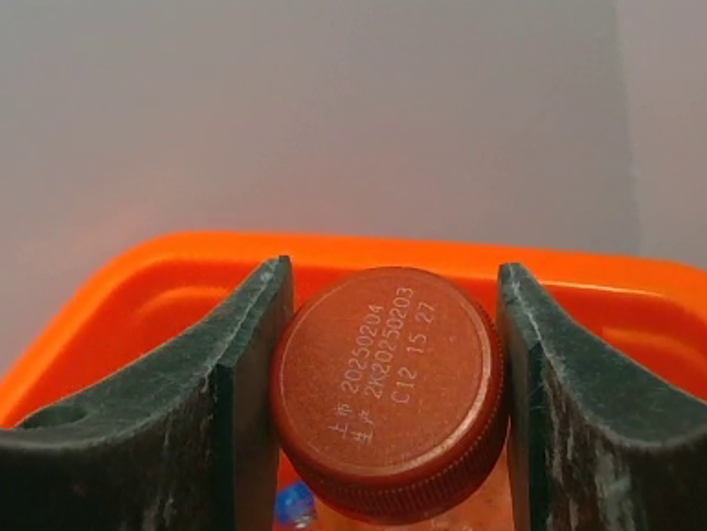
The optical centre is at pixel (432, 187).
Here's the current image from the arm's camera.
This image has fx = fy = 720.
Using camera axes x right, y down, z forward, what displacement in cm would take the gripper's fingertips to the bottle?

(-0.1, 0.9, -3.5)

